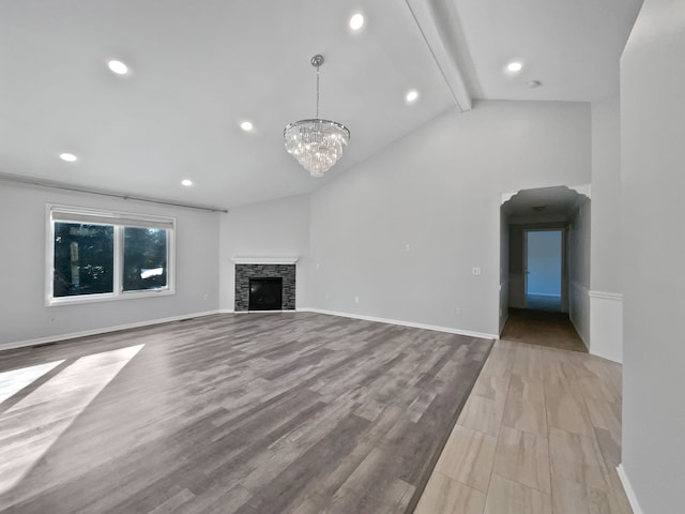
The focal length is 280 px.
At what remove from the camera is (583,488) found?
1.64m

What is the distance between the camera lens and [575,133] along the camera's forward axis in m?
4.01

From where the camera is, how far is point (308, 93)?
3854 millimetres

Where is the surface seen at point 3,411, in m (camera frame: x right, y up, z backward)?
(-2.96, -1.35, -2.47)

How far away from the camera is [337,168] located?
6238mm

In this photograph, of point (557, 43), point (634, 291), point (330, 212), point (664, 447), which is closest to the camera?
point (664, 447)

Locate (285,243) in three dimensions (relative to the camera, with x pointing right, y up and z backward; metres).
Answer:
(-1.44, 0.34, -7.13)

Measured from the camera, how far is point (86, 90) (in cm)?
296

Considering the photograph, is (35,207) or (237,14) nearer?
(237,14)

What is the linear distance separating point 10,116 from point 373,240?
527cm

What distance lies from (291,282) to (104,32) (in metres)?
5.34

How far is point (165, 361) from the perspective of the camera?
3639 millimetres

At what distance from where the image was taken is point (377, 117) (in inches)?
187

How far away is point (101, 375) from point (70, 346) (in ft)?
5.67

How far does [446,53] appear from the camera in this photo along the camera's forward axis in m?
3.36

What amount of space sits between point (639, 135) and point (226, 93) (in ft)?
12.6

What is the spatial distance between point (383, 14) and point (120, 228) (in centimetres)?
560

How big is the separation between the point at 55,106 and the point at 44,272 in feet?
9.14

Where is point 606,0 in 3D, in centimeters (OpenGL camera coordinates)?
(218, 212, -234)

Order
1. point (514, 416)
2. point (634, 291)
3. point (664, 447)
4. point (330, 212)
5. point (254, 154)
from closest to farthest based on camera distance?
1. point (664, 447)
2. point (634, 291)
3. point (514, 416)
4. point (254, 154)
5. point (330, 212)

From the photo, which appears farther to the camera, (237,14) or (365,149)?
(365,149)

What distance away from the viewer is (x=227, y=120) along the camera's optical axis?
392 centimetres
